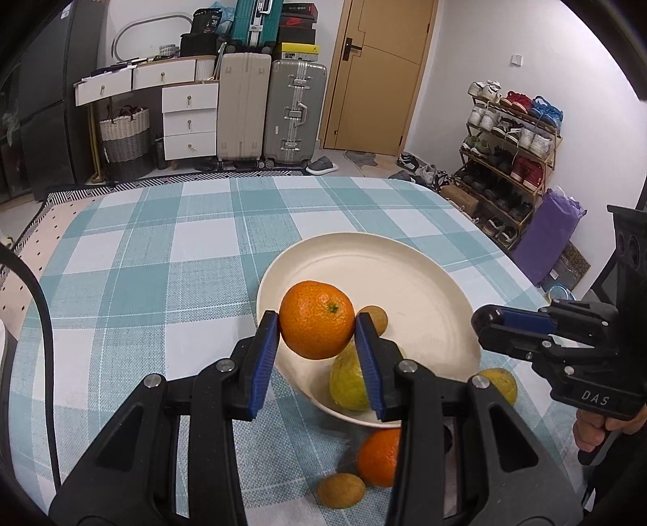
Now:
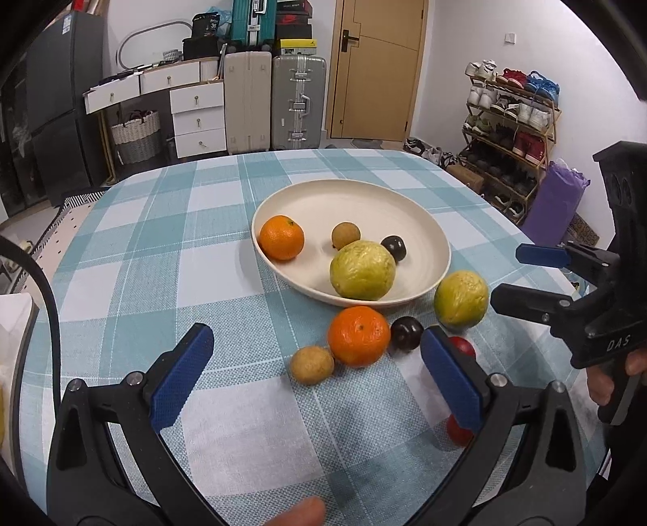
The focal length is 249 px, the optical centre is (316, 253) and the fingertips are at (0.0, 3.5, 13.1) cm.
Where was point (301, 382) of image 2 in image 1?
[331, 506]
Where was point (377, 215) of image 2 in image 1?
[400, 282]
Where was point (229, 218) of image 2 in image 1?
[223, 278]
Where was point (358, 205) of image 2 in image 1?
[379, 267]
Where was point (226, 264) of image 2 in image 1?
[223, 353]
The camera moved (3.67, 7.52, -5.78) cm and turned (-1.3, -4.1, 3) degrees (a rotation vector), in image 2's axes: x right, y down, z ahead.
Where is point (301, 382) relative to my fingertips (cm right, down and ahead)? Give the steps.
Match in image 1: (331, 506)
Lens distortion: too large to triangulate
Depth ≈ 15.9 cm
Right of the camera ≈ -1.1 cm
Down from the camera ≈ 9.1 cm
From the fingertips = (right, down, depth) - fingertips = (-1.1, 9.1, 15.9) - (0.0, 3.5, 13.1) = (-1.1, 5.6, 2.8) cm
Between the fingers? no
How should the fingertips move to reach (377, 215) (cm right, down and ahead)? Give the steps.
Match in image 1: (400, 282)
Lens distortion: small
Corrected for the turn = (400, 282) rotated by (1.3, 4.1, -3) degrees = (421, 272)
Parallax in y = 272 - 215 = 57 px
Pixels from centre = 272 - 253 = 19 px
Depth = (focal length * move down - pixels from centre * move ahead) / parallax = (249 * 7.52 - 19 * (-5.78)) / 57 = (1872.48 - (-109.82)) / 57 = 1982.3 / 57 = 34.8 cm
Right of the camera ≈ 8.7 cm
Down from the camera ≈ -5.4 cm
From the fingertips = (right, down, depth) - fingertips = (8.7, -5.4, 34.8) - (0.0, 3.5, 13.1) = (8.7, -8.9, 21.7) cm
Between the fingers? no
